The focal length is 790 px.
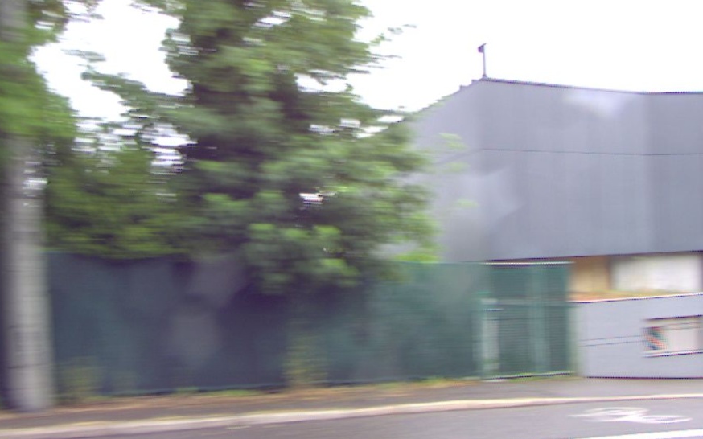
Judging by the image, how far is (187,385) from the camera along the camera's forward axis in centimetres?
1009

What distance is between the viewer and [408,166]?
11.2 metres

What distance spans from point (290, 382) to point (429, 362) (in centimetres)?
246

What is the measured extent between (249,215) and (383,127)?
2.74 metres

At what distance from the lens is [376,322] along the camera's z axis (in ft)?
38.1

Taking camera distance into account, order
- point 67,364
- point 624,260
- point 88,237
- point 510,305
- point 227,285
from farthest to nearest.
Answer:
point 624,260
point 510,305
point 227,285
point 88,237
point 67,364

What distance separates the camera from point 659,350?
46.2ft

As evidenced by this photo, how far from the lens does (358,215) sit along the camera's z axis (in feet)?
36.3

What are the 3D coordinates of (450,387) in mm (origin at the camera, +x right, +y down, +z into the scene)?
(1348, 2242, 11231)

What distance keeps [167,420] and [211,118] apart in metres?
3.73

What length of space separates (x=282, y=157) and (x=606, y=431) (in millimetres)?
4723

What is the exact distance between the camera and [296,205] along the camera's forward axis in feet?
35.1

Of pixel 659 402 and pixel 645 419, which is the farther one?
pixel 659 402

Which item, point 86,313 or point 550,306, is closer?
point 86,313

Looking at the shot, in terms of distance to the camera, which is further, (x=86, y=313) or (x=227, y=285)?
(x=227, y=285)

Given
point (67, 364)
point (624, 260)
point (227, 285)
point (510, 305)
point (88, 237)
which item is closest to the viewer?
point (67, 364)

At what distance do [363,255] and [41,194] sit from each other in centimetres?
488

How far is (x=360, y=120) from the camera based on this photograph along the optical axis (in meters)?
10.8

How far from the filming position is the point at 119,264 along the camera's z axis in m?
9.49

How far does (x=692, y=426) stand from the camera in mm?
9099

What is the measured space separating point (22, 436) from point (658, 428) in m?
6.65

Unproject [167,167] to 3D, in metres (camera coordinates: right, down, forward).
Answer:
(-2.80, -0.77, 11.89)

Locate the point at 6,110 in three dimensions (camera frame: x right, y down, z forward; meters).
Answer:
(-3.42, -1.06, 7.58)
